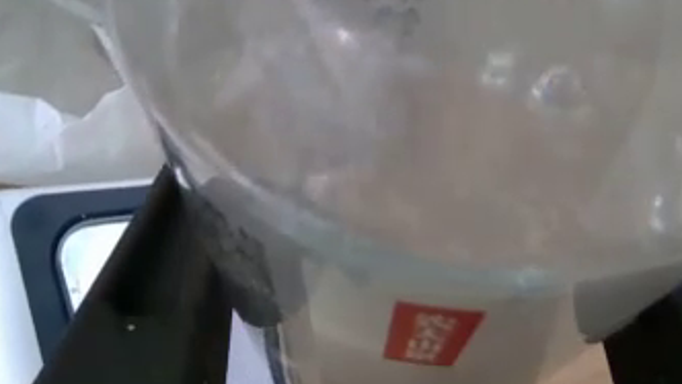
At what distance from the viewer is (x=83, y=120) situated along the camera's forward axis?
23.0 cm

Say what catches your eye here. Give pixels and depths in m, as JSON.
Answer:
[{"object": "scanner", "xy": [40, 251], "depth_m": 0.182}]

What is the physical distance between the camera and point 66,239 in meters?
0.189

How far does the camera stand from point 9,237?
0.179 meters

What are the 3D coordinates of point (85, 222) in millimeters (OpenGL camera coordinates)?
(-74, -9, -196)

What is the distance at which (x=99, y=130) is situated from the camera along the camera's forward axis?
232 millimetres

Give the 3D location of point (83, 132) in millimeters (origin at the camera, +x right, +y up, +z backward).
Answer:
(-88, 21, -228)

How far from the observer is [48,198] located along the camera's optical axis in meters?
0.192

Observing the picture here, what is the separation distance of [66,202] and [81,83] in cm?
11.7

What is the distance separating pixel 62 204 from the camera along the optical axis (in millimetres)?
194

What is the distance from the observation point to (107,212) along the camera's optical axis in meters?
0.203

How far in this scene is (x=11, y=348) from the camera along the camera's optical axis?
0.549ft
